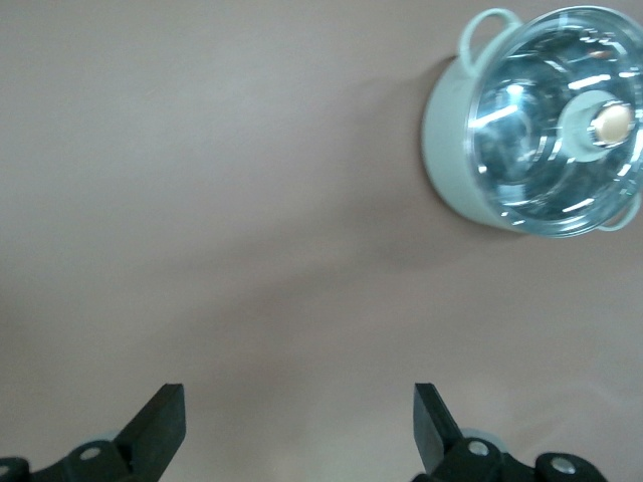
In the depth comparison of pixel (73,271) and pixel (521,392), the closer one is pixel (73,271).
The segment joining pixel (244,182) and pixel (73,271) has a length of 25 cm.
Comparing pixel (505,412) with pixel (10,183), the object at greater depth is pixel (505,412).
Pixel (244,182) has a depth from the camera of 50 cm.
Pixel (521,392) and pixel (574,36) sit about 53 cm from each other.
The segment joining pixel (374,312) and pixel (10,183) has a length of 49 cm.
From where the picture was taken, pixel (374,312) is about 57 cm away.
